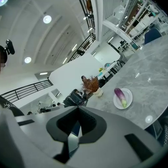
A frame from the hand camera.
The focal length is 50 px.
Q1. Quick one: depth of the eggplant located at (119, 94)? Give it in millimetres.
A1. The camera is 279 mm from the eggplant located at (119, 94).

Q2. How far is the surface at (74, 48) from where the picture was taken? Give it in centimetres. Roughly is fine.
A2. Close to 653 cm.

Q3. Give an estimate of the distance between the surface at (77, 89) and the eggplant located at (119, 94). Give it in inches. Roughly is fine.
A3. Around 138 in, point to point.

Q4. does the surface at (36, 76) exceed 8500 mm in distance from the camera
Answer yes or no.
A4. no

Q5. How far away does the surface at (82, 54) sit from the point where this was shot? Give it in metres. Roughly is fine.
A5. It's 4.71 m away.

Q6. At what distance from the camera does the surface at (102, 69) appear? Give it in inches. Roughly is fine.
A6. The depth is 65 in.

